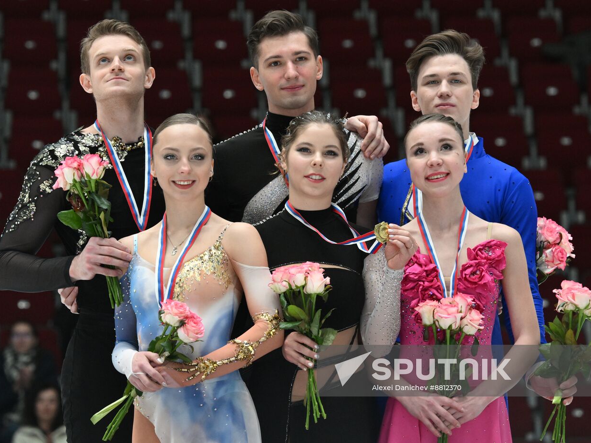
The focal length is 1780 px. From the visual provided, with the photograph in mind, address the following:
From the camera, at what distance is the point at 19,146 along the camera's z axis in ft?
43.2

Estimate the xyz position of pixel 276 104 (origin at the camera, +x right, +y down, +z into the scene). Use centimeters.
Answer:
(-7, -43, 647)

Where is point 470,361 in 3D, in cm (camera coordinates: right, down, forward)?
(54, 43, 546)

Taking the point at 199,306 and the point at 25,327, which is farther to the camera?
the point at 25,327

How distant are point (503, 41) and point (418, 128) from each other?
11.1m

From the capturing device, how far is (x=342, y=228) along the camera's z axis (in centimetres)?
575

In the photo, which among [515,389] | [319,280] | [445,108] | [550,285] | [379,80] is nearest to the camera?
[319,280]

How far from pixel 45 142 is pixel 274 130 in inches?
272

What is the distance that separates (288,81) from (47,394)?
4129 mm

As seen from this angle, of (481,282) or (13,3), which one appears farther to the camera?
(13,3)

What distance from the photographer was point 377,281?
18.0 ft

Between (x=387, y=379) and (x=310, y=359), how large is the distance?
0.40 m

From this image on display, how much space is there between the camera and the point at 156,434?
533 centimetres

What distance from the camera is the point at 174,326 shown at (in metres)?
4.88

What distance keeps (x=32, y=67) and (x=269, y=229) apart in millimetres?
9501

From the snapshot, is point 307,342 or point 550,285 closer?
point 307,342

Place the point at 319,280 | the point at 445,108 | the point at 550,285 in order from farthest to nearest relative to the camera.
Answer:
the point at 550,285
the point at 445,108
the point at 319,280

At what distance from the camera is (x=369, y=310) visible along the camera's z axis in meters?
5.54

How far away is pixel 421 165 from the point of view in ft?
18.3

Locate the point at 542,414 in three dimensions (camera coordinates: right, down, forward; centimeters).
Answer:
(155, 121, 1120)

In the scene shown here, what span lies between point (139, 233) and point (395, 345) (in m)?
0.89

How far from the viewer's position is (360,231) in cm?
579

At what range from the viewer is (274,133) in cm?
652
